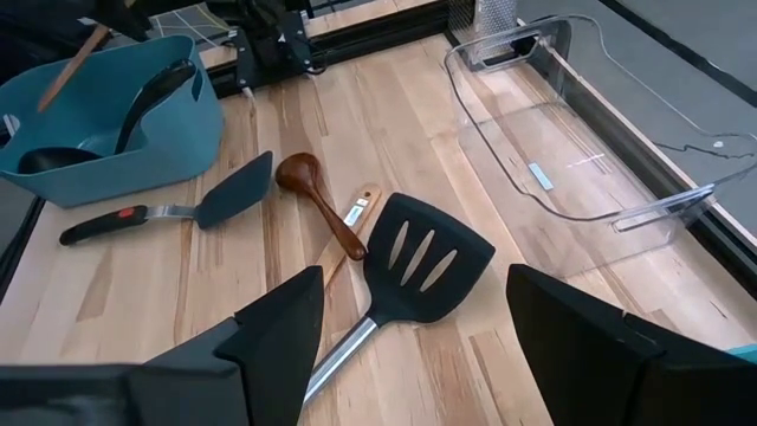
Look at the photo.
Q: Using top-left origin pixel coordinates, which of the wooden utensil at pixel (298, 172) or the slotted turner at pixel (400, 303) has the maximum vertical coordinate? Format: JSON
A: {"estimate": "the slotted turner"}
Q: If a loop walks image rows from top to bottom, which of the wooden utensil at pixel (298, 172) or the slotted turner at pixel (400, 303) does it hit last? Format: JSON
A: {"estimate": "the slotted turner"}
